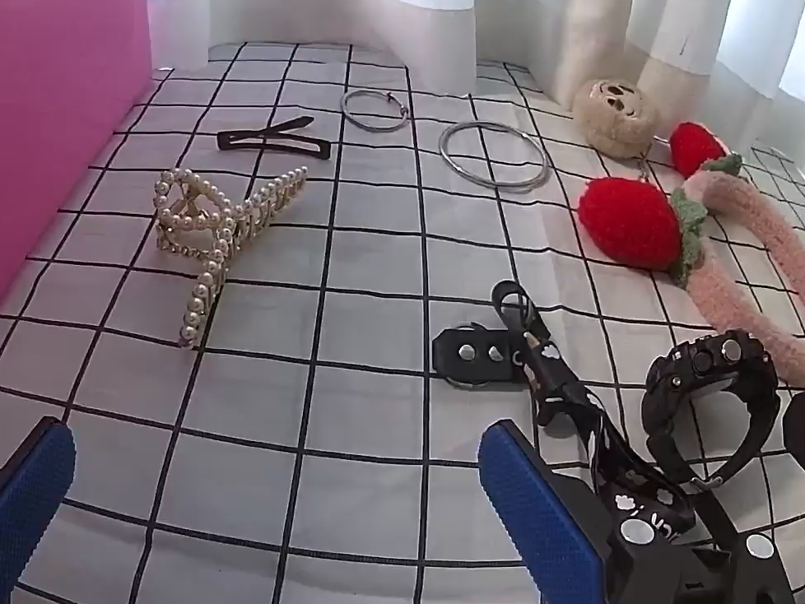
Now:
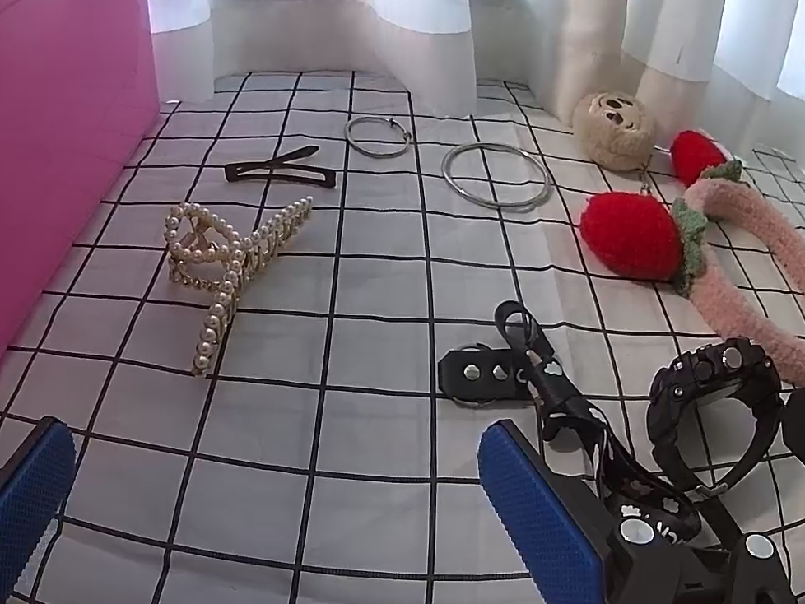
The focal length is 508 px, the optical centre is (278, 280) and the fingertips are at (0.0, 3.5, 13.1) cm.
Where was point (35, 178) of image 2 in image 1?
[22, 139]
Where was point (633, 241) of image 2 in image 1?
[632, 228]
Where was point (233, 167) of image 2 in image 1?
[225, 135]
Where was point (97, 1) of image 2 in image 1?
out of view
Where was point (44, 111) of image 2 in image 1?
[33, 71]
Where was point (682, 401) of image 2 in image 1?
[680, 392]
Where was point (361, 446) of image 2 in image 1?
[352, 424]
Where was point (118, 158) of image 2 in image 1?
[109, 123]
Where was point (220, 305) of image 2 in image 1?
[209, 274]
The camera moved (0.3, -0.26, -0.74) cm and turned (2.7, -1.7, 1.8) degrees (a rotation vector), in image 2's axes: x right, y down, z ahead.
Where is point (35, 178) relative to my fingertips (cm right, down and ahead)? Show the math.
Same point in image 1: (22, 139)
Lens distortion: too large to triangulate
Depth by eye ≈ 23.2 cm
Right of the camera ≈ -12.3 cm
Down from the camera ≈ -5.2 cm
Offset = (right, down, depth) − fingertips = (-12.3, -5.2, 23.2) − (0.0, 3.5, 13.1) = (-12.3, -8.7, 10.1) cm
Is that point where the fingertips would close? no
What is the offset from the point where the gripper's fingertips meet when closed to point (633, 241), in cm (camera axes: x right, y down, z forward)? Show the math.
Same point in image 1: (632, 228)
Lens distortion: large, but it mostly cancels out here
Corrected for the turn = (632, 228) rotated by (-2.7, 1.7, -1.8) degrees = (652, 240)
Parallax in x = 652 − 633 = 19 px
Pixels from centre = 652 − 278 = 374 px
Depth = (focal length × move right − pixels from centre × move ahead) / parallax = (508 × 0.3 − 374 × (-0.74)) / 19 = (152.4 − (-276.76)) / 19 = 429.16 / 19 = 22.6 cm
Right of the camera ≈ 19.2 cm
Down from the camera ≈ -2.1 cm
Offset = (right, down, depth) − fingertips = (19.2, -2.1, 22.6) − (0.0, 3.5, 13.1) = (19.2, -5.6, 9.5) cm
Is that point where the fingertips would close? no
